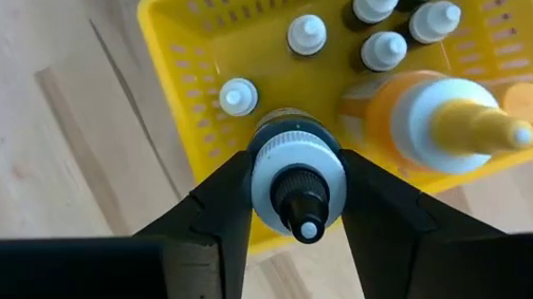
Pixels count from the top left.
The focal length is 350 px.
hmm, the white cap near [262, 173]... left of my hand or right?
left
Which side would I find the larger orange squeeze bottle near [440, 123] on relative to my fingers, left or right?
right
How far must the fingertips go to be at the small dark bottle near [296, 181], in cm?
2.4
